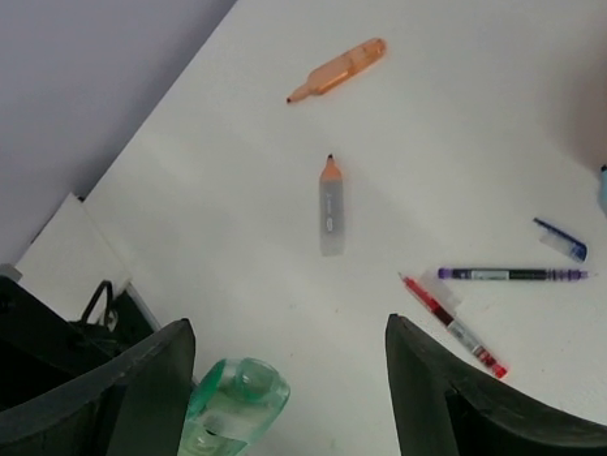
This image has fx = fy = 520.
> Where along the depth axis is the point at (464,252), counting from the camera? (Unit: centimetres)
44.3 cm
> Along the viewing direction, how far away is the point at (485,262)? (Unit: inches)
17.0 in
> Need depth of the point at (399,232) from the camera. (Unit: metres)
0.475 m
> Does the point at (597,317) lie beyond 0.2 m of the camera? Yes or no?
yes
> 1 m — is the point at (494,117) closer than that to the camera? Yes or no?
yes
